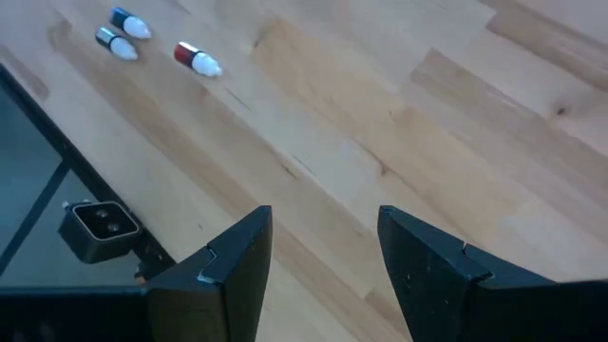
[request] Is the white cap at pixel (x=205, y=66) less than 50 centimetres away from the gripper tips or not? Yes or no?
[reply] yes
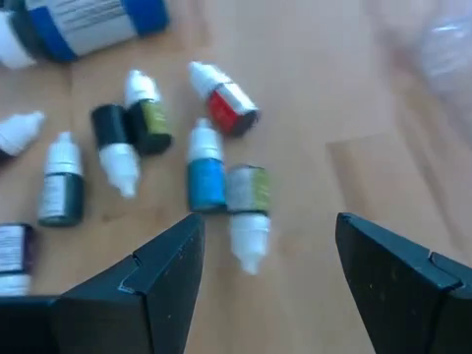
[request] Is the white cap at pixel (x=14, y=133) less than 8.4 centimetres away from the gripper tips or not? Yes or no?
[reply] no
